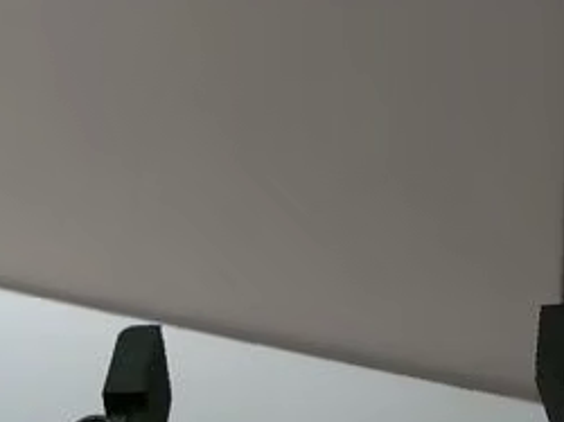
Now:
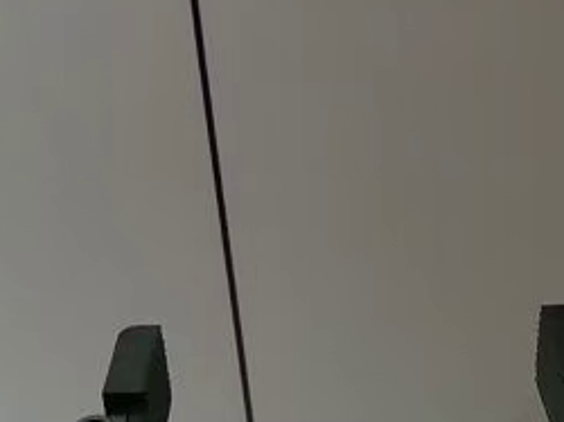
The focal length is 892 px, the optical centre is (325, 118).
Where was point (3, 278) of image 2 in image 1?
[321, 156]
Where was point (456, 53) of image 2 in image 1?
out of view
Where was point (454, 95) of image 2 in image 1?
out of view
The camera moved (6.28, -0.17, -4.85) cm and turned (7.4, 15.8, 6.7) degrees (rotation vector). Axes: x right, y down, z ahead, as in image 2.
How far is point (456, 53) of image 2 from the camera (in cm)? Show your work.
Match in image 1: out of view, so can't triangulate
Estimated depth ≈ 48.7 cm
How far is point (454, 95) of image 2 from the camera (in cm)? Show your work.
Match in image 1: out of view, so can't triangulate
Estimated depth ≈ 49.4 cm
